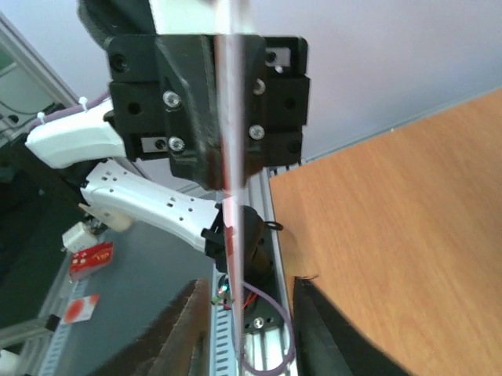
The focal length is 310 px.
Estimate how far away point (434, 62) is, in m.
0.611
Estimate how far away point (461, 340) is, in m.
0.345
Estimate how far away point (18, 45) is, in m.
0.527
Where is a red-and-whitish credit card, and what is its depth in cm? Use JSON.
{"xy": [89, 260], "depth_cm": 70.3}
